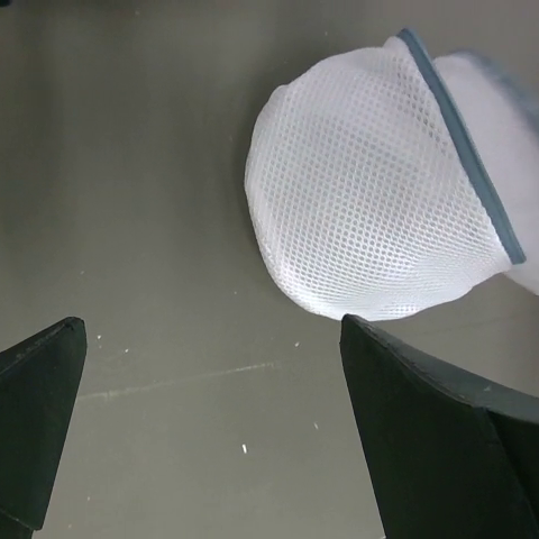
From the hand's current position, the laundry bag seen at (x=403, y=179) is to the right.
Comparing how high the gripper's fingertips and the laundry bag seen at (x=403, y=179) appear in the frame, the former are lower.
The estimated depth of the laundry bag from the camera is 21.6 centimeters.
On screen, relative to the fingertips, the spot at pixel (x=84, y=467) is lower.
